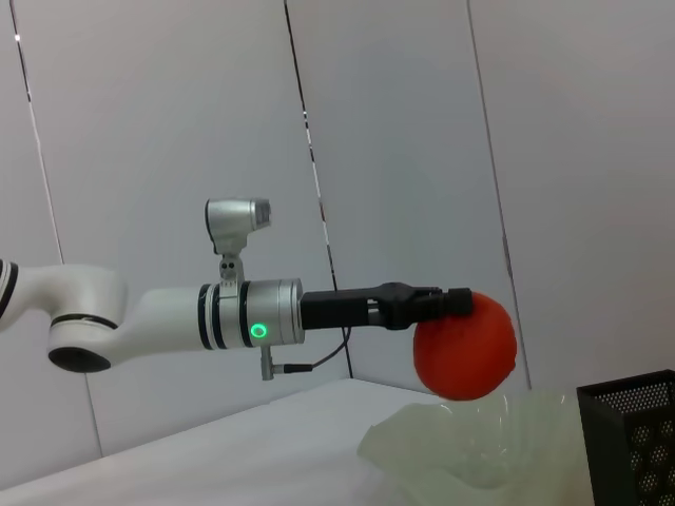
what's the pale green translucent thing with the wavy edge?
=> it looks like a bowl or dish.
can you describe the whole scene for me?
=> a mostly white robot arm reaches in from the left with something round in its gripper. below it is a white surface with a wavy-edged dish, and a perforated container stands off to the right. plain pale panels with thin seams fill the background.
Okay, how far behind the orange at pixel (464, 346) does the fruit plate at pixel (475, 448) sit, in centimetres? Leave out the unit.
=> 9.5
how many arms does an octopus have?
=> an octopus has eight arms.
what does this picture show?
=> a robot arm is holding a round object over a table with a dish and a container on it.
